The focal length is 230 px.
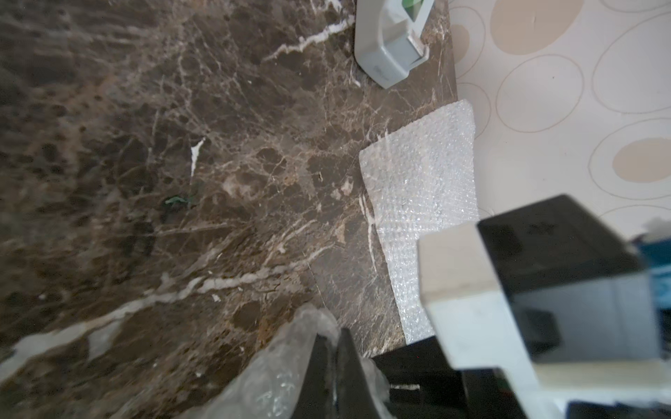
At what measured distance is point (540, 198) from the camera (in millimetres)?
409

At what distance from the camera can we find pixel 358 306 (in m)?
0.20

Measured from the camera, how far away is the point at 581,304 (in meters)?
0.05

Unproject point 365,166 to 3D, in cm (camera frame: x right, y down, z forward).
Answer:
(2.9, -3.5, 20.0)

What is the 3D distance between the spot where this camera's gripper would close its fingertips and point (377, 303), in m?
0.14

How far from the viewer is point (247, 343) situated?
5.17 inches

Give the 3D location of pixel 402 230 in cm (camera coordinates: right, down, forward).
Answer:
(7.4, 2.0, 24.6)

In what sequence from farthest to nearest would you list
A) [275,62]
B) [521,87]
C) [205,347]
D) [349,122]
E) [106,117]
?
[521,87] > [349,122] > [275,62] > [205,347] > [106,117]

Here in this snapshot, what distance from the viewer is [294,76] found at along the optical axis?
0.500 feet

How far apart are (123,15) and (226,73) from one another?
4.1 cm

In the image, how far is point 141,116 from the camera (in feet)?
0.32

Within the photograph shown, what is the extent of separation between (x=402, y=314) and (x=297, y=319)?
0.484 feet

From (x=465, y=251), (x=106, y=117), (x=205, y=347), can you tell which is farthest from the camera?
(x=205, y=347)

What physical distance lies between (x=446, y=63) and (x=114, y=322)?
42.7cm

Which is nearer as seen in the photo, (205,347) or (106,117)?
(106,117)

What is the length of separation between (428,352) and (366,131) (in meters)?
0.16

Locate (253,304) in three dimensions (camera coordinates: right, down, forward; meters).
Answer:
(-0.044, 0.051, 0.134)

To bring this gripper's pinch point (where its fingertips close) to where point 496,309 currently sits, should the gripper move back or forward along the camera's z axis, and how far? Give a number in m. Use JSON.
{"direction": "back", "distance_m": 0.041}

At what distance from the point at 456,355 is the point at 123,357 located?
0.406 ft

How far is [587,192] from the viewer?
1.209 ft

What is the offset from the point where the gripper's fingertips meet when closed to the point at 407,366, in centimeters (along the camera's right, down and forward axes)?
(3.9, 2.5, 2.6)

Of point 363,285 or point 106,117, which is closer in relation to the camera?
point 106,117

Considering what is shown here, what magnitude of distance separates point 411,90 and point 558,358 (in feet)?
0.88

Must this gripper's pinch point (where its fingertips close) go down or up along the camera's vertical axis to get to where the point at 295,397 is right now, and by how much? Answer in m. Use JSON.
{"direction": "down", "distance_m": 0.050}

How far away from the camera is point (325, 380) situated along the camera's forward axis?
69mm

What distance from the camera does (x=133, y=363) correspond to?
97 mm

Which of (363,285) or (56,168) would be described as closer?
(56,168)
